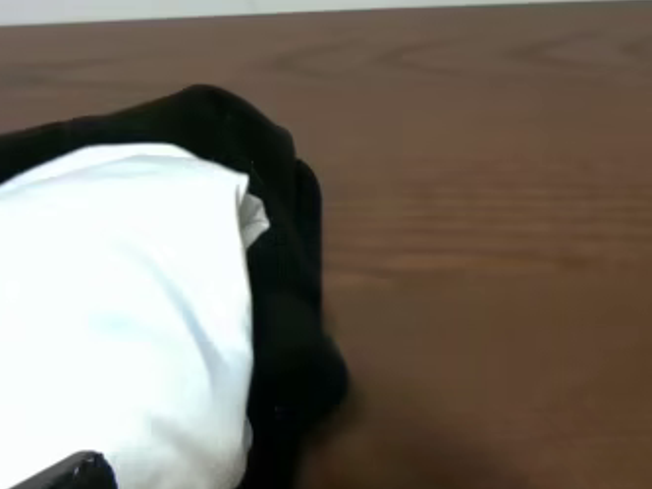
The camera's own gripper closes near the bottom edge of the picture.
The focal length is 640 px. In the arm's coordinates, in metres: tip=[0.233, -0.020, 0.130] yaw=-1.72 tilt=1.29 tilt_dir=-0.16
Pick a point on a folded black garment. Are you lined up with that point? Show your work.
Folded black garment: at (289, 275)
Spot straight below the gripper: below the picture
Error right in the picture ~ -0.042 m
Error up in the picture ~ 0.125 m
Picture right, in the arm's axes = (cos(yaw), sin(yaw)) = (cos(-1.72), sin(-1.72)) = (-0.149, -0.989)
Picture up, in the arm's axes = (-sin(yaw), cos(yaw)) = (0.989, -0.149)
Move = error right * picture right + error up * picture up = -0.042 * (-0.149, -0.989) + 0.125 * (0.989, -0.149) = (0.130, 0.023) m
New position = tip + move = (0.233, -0.020) + (0.130, 0.023) = (0.363, 0.003) m
Distance to move = sqrt(0.130**2 + 0.023**2) = 0.132 m
Lined up (within 0.02 m)? 0.132 >= 0.02, so no
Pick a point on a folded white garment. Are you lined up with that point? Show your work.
Folded white garment: at (32, 334)
Spot straight below the gripper: below the picture
Error right in the picture ~ -0.100 m
Error up in the picture ~ 0.065 m
Picture right, in the arm's axes = (cos(yaw), sin(yaw)) = (cos(-1.72), sin(-1.72)) = (-0.149, -0.989)
Picture up, in the arm's axes = (-sin(yaw), cos(yaw)) = (0.989, -0.149)
Move = error right * picture right + error up * picture up = -0.100 * (-0.149, -0.989) + 0.065 * (0.989, -0.149) = (0.079, 0.089) m
New position = tip + move = (0.233, -0.020) + (0.079, 0.089) = (0.312, 0.069) m
Distance to move = sqrt(0.079**2 + 0.089**2) = 0.119 m
Lined up (within 0.02 m)? 0.119 >= 0.02, so no
